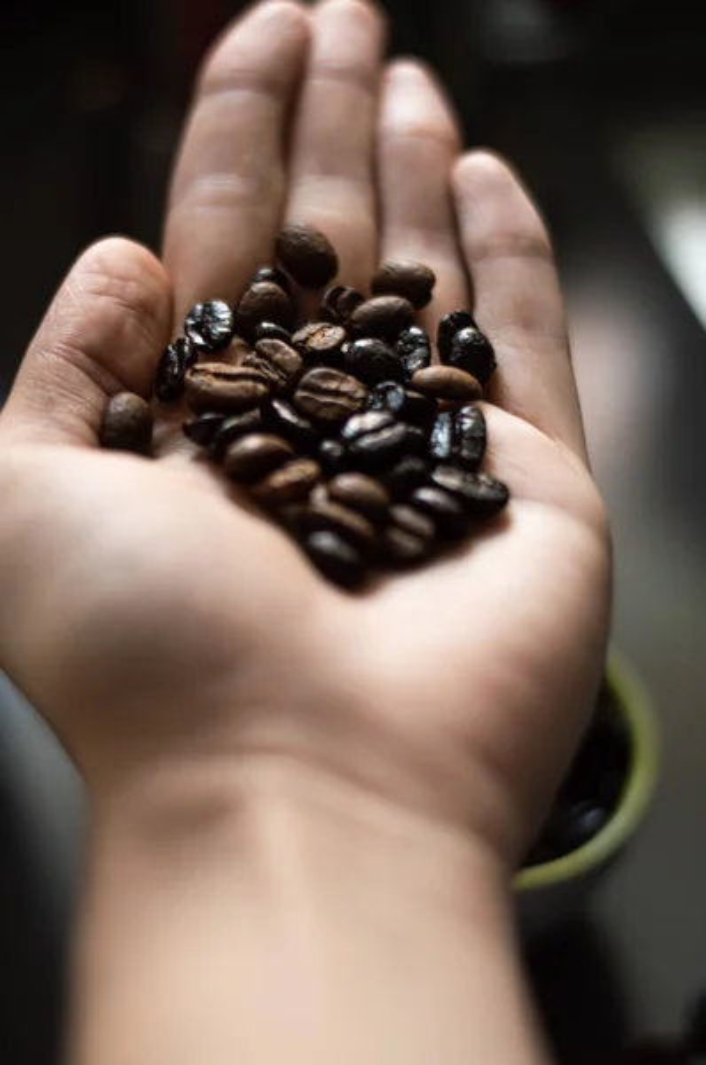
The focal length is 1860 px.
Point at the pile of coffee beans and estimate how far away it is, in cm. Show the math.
Pixel: (334, 410)
Edges: (185, 322), (501, 506)
Span in the image = √((501 - 185)² + (506 - 322)²) = 366 px
True span ≈ 5.1 cm
Distance from the camera = focal length · true span / span in the image = 1860 · 5.1 / 366 = 25.9 cm
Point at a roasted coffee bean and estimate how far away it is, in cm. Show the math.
Pixel: (224, 387)
Edges: (187, 387), (268, 387)
Span in the image = 268 - 187 = 81 px
True span ≈ 1.1 cm
Distance from the camera = focal length · true span / span in the image = 1860 · 1.1 / 81 = 25.3 cm
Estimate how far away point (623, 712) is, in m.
0.28
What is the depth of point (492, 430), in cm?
25.7
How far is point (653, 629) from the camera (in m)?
0.33
